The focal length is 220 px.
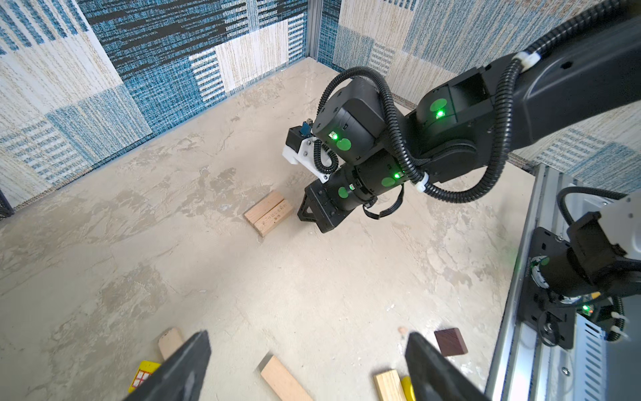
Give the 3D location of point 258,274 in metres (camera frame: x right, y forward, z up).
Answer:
(-0.078, 0.359, -0.122)

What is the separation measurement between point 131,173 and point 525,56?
587 mm

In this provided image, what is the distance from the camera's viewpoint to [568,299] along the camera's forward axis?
35.6 cm

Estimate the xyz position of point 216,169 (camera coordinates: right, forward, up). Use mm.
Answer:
(-189, 467, 46)

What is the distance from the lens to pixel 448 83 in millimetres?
223

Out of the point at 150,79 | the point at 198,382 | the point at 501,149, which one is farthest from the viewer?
the point at 150,79

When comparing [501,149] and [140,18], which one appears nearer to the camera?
[501,149]

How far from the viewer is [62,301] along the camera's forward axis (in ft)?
1.041

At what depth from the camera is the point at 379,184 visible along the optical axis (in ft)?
0.872

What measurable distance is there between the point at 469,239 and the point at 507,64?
0.330 metres

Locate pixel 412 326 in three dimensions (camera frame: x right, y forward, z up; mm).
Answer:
(157, 335, -186)

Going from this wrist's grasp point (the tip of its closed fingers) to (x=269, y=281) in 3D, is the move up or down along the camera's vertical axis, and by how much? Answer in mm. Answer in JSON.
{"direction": "down", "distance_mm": 79}

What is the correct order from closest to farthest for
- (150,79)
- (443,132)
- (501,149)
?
(501,149) → (443,132) → (150,79)

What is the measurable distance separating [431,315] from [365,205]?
0.200 m

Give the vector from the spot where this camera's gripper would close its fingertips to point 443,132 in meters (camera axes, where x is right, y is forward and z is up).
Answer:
(0.123, 0.107, 0.102)

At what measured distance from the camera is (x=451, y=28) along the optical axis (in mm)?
522

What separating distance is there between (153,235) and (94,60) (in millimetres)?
301

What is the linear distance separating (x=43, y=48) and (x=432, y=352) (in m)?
0.571

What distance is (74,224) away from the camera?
38.0 cm

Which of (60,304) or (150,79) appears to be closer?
(60,304)

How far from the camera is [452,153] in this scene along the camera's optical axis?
203mm

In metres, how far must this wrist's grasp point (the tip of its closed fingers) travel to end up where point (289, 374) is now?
0.249

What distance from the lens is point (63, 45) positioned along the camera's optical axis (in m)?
0.351

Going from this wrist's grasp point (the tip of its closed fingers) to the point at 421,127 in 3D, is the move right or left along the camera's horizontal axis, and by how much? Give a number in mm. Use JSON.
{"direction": "right", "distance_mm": 115}

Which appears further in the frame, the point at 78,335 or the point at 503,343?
the point at 503,343

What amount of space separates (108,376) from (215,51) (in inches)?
23.44

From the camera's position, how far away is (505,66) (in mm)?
187
